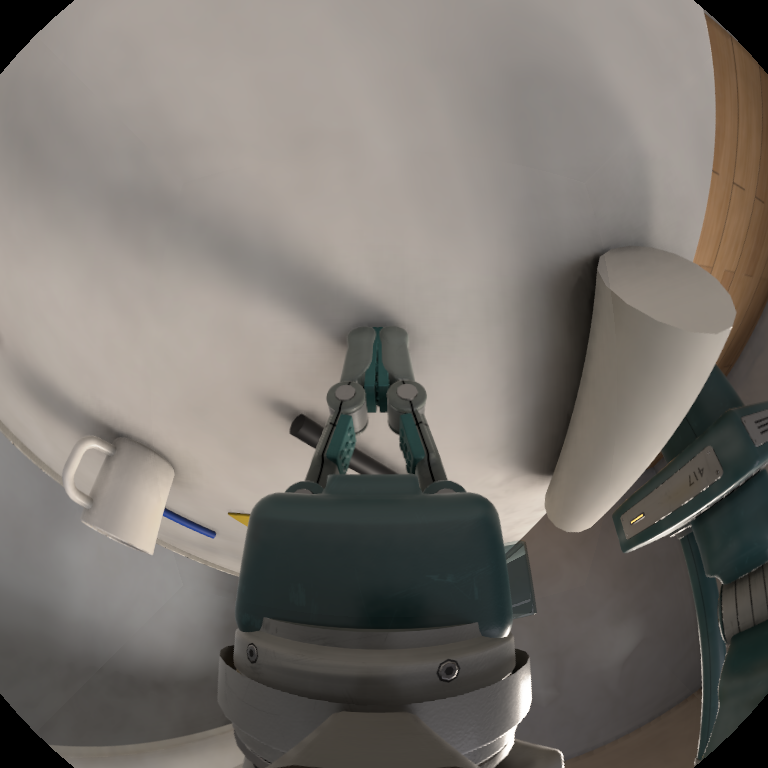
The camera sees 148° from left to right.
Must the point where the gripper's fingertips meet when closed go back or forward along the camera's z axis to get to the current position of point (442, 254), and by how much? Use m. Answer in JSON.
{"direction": "back", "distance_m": 0.021}

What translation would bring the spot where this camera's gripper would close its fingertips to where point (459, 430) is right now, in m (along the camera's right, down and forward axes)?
(0.049, 0.040, 0.058)

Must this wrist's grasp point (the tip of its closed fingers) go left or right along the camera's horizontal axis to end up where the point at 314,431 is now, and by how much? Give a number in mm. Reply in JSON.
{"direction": "left", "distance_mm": 36}

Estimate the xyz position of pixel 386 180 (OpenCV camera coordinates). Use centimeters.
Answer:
(0.1, -6.5, 8.0)

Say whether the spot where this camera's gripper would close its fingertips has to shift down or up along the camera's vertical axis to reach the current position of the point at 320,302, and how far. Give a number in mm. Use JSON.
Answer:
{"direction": "up", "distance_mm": 21}

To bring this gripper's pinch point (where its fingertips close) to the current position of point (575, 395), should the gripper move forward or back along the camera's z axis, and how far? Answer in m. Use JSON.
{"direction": "forward", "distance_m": 0.036}

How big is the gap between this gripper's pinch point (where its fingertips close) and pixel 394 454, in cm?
9.7

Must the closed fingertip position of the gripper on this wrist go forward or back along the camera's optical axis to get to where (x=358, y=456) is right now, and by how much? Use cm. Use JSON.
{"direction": "forward", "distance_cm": 6.2}

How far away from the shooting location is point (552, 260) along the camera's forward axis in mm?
97

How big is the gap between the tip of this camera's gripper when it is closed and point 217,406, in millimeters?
110

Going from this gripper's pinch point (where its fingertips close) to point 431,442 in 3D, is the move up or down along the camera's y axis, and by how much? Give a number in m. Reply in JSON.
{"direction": "down", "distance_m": 0.028}

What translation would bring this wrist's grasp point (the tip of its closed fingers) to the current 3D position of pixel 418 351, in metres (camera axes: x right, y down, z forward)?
(0.018, -0.004, 0.013)

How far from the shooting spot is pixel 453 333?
12.5 cm

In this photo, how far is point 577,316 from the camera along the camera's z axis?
11.6 cm

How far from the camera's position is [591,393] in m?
0.109

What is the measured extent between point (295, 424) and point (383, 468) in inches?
2.77

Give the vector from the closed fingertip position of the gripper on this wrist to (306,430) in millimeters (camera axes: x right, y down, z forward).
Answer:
(-40, 36, 37)

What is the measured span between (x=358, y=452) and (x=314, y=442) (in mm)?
33

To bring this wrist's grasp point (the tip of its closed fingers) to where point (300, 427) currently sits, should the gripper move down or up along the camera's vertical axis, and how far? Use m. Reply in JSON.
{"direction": "down", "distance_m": 0.035}
